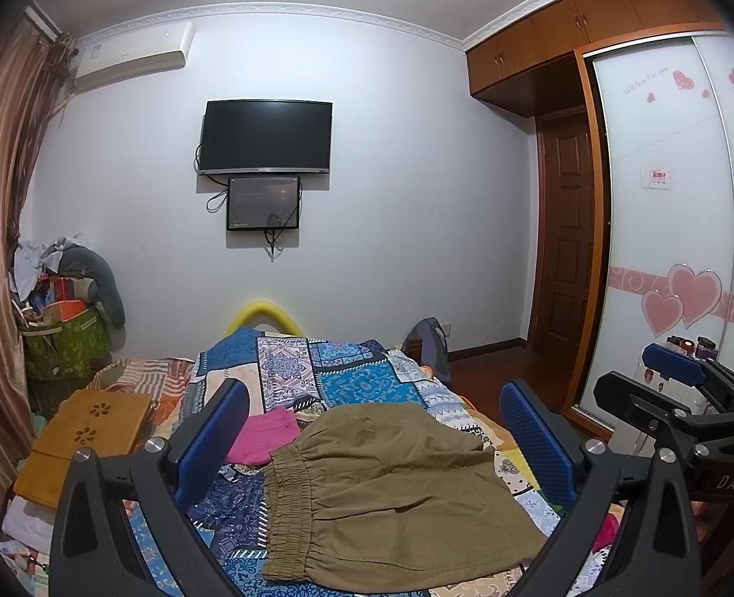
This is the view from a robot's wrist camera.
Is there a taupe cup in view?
no
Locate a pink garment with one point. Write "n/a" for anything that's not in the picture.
(x=267, y=433)
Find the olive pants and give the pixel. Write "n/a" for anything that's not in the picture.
(x=397, y=490)
